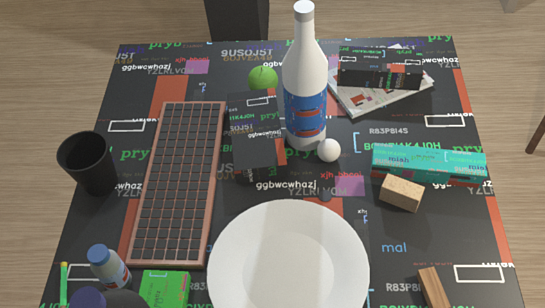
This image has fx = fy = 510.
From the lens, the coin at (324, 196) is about 89.6 cm away.
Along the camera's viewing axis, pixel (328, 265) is 81.5 cm out.
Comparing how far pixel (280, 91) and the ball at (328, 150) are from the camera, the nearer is the ball at (328, 150).
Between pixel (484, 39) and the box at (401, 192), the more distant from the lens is pixel (484, 39).
